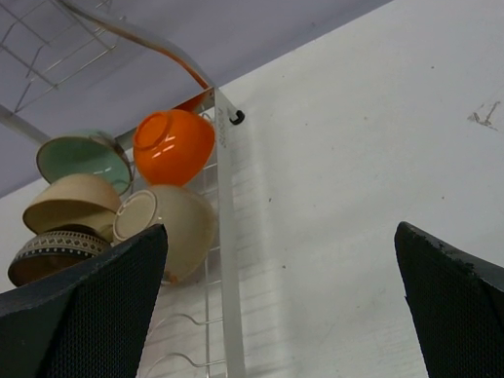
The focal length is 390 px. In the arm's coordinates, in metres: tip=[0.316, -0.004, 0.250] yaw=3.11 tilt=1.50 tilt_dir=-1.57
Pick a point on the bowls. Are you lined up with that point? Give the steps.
Bowls: at (173, 145)
Going straight down, the gripper lands at: (411, 345)
Offset right in the image: about -0.219 m
Offset up in the image: about 0.228 m
Image right, in the arm's axes = (cos(yaw), sin(yaw)) = (cos(3.11), sin(3.11)) = (-1.000, 0.032)
Image up, in the arm's axes = (-sin(yaw), cos(yaw)) = (-0.032, -1.000)
Move = offset right * image right + offset up * image up = -0.219 * (-1.000, 0.032) + 0.228 * (-0.032, -1.000) = (0.212, -0.235) m
Target = tip + move = (0.316, -0.004) + (0.212, -0.235) = (0.528, -0.239) m
Length of the move = sqrt(0.212^2 + (-0.235)^2) = 0.316 m
Lined up (within 0.02 m)? 0.316 >= 0.02, so no
